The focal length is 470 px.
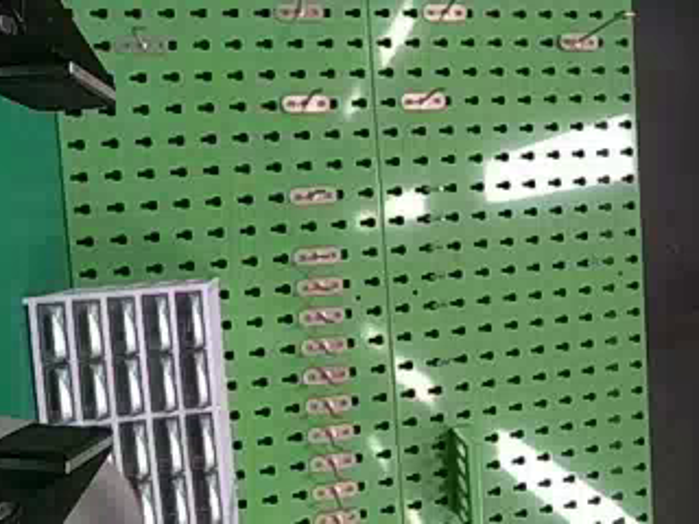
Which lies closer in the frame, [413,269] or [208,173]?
[208,173]

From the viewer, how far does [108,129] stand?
712 millimetres

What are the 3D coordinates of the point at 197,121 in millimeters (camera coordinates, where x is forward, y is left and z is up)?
(738, 240, 223)

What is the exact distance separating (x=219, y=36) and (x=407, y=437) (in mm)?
737

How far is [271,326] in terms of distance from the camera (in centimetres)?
76.8

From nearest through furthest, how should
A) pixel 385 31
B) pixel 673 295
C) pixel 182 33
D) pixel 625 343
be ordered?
pixel 182 33 → pixel 385 31 → pixel 625 343 → pixel 673 295

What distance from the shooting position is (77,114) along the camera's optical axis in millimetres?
711

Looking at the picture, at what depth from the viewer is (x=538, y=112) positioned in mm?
847

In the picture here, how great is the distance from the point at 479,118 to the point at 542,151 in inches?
5.20

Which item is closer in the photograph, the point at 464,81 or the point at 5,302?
the point at 5,302

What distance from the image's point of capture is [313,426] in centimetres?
78.5

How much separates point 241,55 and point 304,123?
0.478ft

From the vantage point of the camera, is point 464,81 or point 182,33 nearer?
point 182,33

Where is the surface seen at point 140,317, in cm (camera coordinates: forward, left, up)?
(57.9, 26.1, -7.0)

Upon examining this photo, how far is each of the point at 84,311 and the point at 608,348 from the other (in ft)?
2.88

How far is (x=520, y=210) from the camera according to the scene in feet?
2.78

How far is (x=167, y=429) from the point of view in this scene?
59.6cm

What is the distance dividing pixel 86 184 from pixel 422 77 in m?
0.57

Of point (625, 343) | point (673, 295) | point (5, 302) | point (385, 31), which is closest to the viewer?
point (5, 302)

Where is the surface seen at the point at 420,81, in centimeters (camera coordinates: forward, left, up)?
(80.5, -12.0, 30.6)

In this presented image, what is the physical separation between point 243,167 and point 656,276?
0.85 meters

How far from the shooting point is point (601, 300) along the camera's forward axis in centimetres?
88.2

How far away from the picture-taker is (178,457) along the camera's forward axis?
23.42 inches
